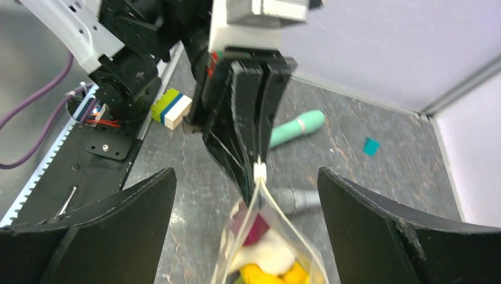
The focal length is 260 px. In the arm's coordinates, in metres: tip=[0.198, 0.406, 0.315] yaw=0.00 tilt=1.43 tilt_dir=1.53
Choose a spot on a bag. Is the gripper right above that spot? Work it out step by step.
Bag: at (269, 236)
Going straight down, the gripper lands at: (193, 249)
Offset right in the image ≈ 0.072 m
Offset up in the image ≈ -0.005 m (measured parallel to the ground, though from here the point appears above the landing spot)
Image right, in the arm's axes = (cos(yaw), sin(yaw)) = (cos(0.00), sin(0.00)) = (1.000, 0.000)
Image up, in the arm's axes = (-sin(yaw), cos(yaw)) = (0.000, 1.000)
Move = offset right × image right + offset up × image up = 0.072 × (1.000, 0.000) + (-0.005) × (0.000, 1.000) = (0.072, -0.005) m
Goal = tip + move = (0.198, 0.406) + (0.072, -0.005) = (0.270, 0.401) m
Length of the move = √(0.072² + (-0.005)²) = 0.072 m
Lined up (within 0.02 m)? 0.072 ≥ 0.02, so no
